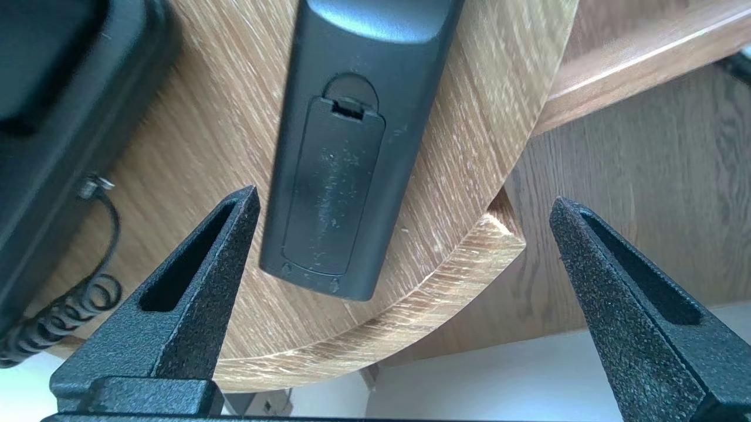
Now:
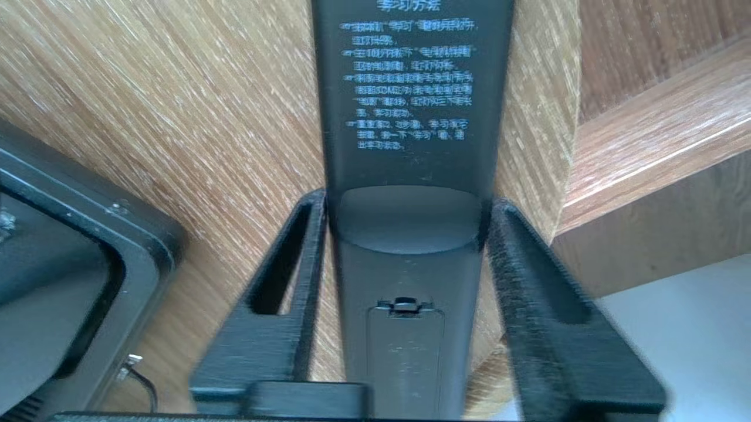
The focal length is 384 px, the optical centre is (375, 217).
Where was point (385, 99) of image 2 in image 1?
out of view
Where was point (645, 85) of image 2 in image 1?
[662, 13]
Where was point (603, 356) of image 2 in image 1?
on the gripper
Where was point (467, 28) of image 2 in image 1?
out of view
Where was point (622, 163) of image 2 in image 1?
[635, 54]
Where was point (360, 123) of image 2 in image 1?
out of view
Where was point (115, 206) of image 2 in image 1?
out of view
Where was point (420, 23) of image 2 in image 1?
out of view
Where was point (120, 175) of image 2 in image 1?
out of view
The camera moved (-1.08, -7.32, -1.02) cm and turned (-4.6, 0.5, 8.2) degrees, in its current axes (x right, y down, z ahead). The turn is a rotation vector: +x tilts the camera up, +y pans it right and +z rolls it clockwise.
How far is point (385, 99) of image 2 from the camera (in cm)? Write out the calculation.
In image 1: out of view, so can't triangulate
Depth: about 9.8 cm
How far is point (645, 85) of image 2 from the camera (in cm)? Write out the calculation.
In image 1: (662, 13)
Lens distortion: small
Corrected for the turn = (662, 13) rotated by (4.6, -0.5, -8.2) degrees = (636, -68)
Disparity in y = -68 - 85 = -153 px
Pixels from centre = -68 - 217 = -285 px
Depth = (focal length * move down - pixels from centre * move ahead) / disparity = (384 * (-7.32) - (-285) * (-1.02)) / (-153) = (-2810.88 - 290.7) / (-153) = -3101.58 / (-153) = 20.3 cm
